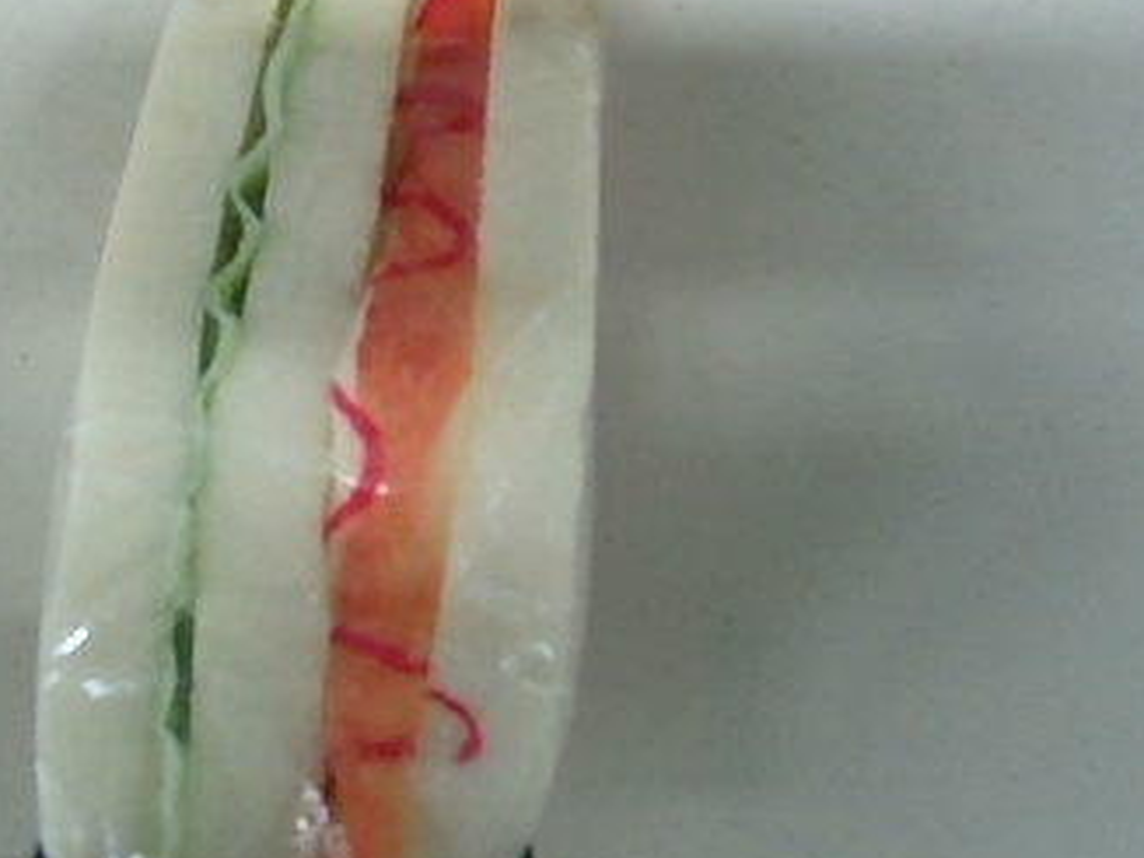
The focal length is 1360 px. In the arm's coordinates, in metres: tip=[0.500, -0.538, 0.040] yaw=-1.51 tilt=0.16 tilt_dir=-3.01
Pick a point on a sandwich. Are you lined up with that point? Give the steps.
Sandwich: pixel (334, 523)
Spot straight below the gripper: (324, 639)
Gap right in the picture ≈ 0.005 m
Gap up in the picture ≈ 0.050 m
Picture right, in the arm's axes = (cos(yaw), sin(yaw)) = (cos(-1.51), sin(-1.51)) = (0.061, -0.998)
Picture up, in the arm's axes = (-sin(yaw), cos(yaw)) = (0.998, 0.061)
Move = gap right × picture right + gap up × picture up = 0.005 × (0.061, -0.998) + 0.050 × (0.998, 0.061) = (0.050, -0.002) m
Goal = tip + move = (0.500, -0.538) + (0.050, -0.002) = (0.550, -0.540) m
Length of the move = √(0.050² + (-0.002)²) = 0.050 m
Lined up (within 0.02 m)? 0.050 ≥ 0.02, so no
